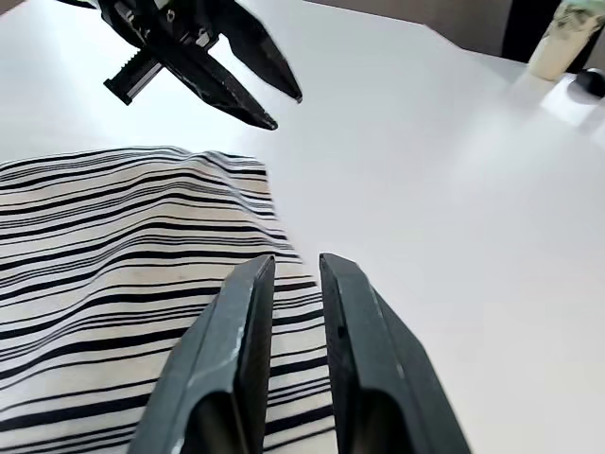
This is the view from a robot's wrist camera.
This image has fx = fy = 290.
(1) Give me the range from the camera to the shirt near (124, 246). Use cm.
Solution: 16.9 centimetres
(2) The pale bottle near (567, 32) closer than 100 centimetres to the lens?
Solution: yes
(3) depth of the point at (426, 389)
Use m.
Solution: 0.054 metres
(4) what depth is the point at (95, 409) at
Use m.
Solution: 0.119 metres
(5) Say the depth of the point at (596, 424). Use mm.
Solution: 152 millimetres
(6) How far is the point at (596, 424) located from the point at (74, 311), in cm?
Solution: 28.3 centimetres
